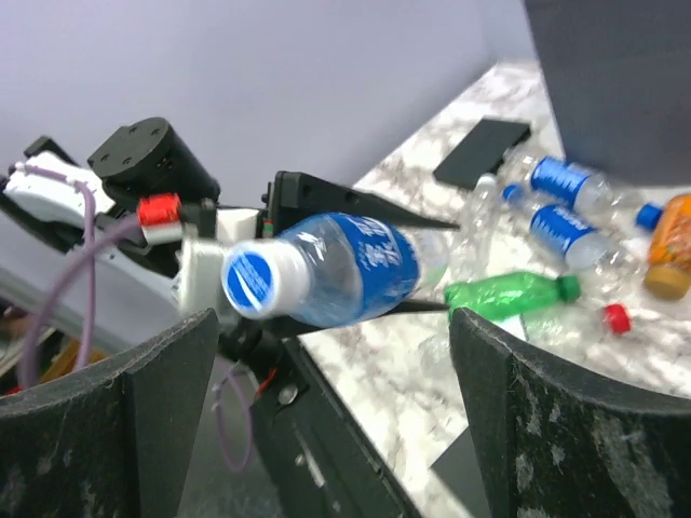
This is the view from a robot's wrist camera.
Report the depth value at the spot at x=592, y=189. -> ~55.2 cm
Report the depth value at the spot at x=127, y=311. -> ~84.2 cm
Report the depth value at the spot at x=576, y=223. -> ~51.5 cm
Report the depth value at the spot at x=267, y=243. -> ~17.3 cm
